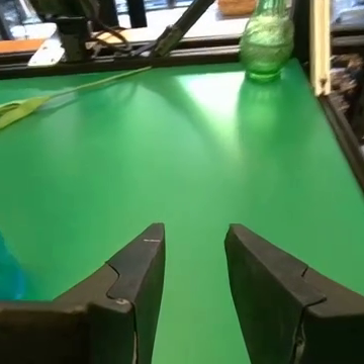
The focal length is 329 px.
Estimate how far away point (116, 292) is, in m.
0.06
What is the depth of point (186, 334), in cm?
25.1
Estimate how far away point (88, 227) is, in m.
0.33
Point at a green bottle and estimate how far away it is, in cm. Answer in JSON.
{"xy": [267, 41], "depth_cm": 45.1}
